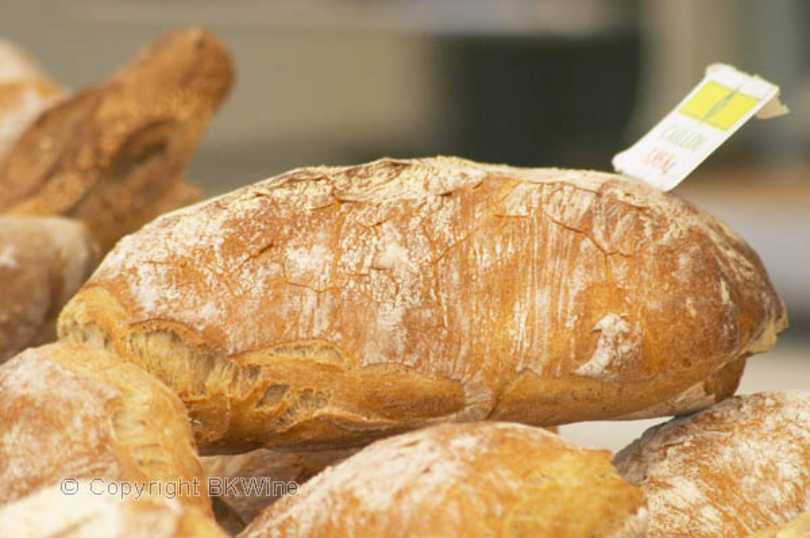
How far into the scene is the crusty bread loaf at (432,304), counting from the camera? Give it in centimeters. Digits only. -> 70.4
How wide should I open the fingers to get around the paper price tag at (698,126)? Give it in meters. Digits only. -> 0.026
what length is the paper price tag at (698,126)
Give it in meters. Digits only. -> 0.076
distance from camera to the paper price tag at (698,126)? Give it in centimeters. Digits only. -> 77.3
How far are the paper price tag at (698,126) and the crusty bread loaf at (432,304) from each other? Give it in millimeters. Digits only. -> 159
